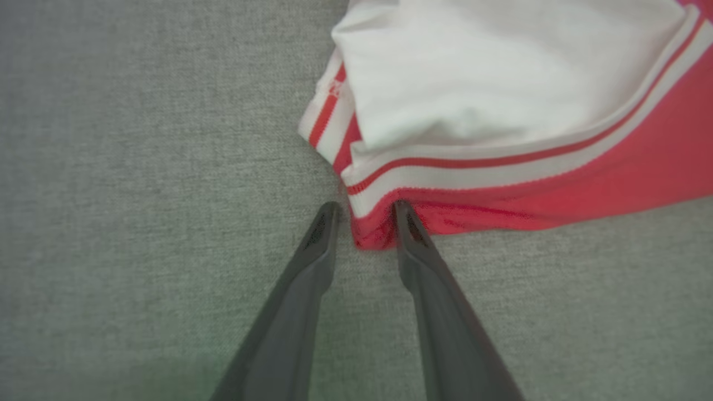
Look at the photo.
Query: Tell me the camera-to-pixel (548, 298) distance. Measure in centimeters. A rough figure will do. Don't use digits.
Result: nine centimetres
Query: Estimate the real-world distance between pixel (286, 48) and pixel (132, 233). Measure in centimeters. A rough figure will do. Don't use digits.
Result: eight centimetres
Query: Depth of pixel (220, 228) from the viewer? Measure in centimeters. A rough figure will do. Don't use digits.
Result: nine centimetres
